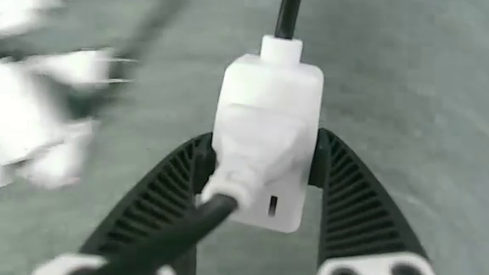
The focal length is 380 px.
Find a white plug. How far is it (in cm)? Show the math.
Position in the image: (268, 108)
Opposite edges: (248, 223), (282, 39)
Size in the image = sqrt((282 - 248)**2 + (223 - 39)**2) = 187 px
Physical size ~ 6.1 cm
Depth = focal length * physical size / size in the image = 380 * 6.1 / 187 = 12.4 cm
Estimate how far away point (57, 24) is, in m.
0.235
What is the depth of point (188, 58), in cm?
23.7
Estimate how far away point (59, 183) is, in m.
0.219
